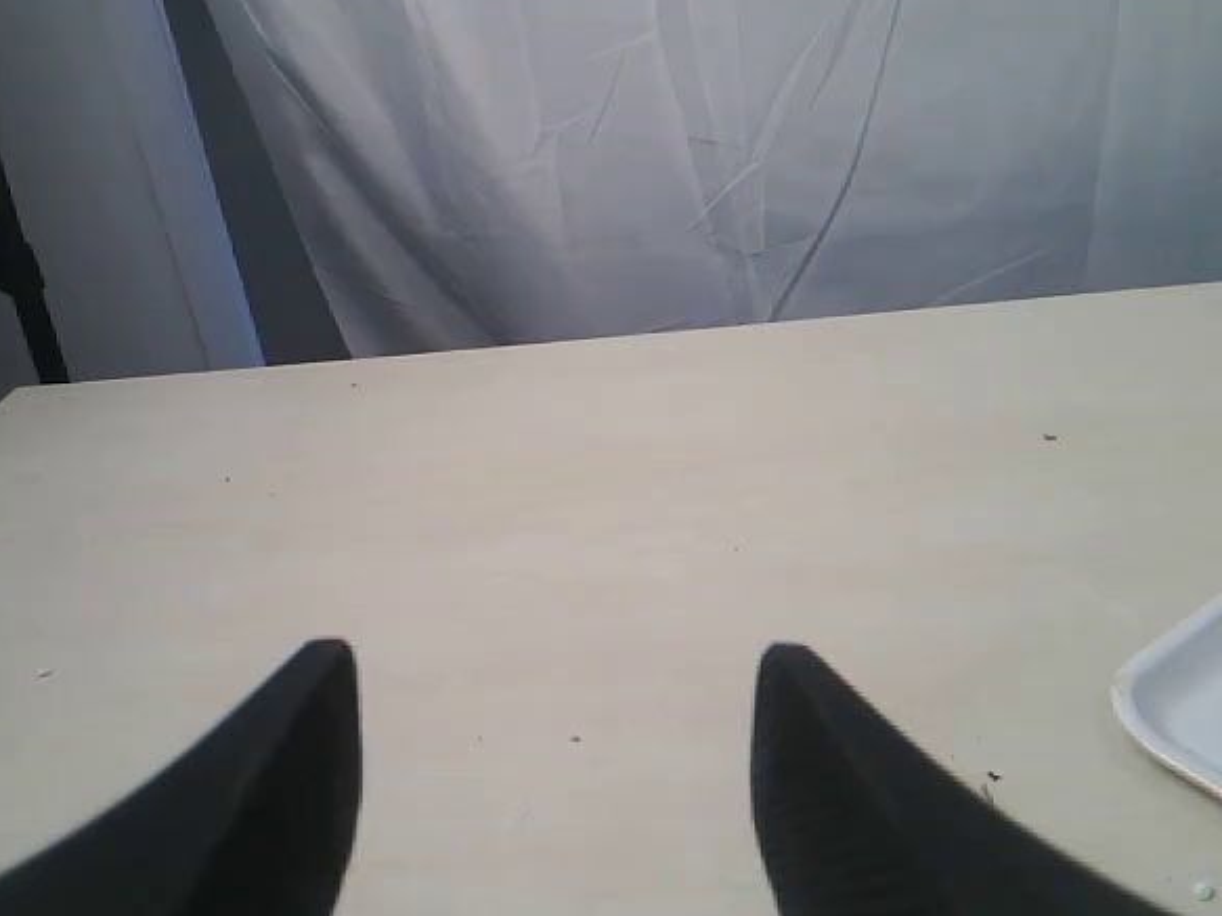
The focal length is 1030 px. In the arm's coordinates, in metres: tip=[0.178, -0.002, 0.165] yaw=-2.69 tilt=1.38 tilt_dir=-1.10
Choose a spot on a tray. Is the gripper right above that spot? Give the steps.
Tray: at (1181, 705)
Going straight down, the gripper lands: below the picture
Error right in the picture ≈ 0.197 m
Error up in the picture ≈ 0.169 m
Picture right, in the arm's axes = (cos(yaw), sin(yaw)) = (cos(-2.69), sin(-2.69)) = (-0.900, -0.436)
Picture up, in the arm's axes = (-sin(yaw), cos(yaw)) = (0.436, -0.900)
Move = error right * picture right + error up * picture up = 0.197 * (-0.900, -0.436) + 0.169 * (0.436, -0.900) = (-0.104, -0.238) m
Target = tip + move = (0.178, -0.002) + (-0.104, -0.238) = (0.074, -0.240) m
Length of the move = sqrt((-0.104)^2 + (-0.238)^2) = 0.260 m
Lined up (within 0.02 m)? 0.260 >= 0.02, so no
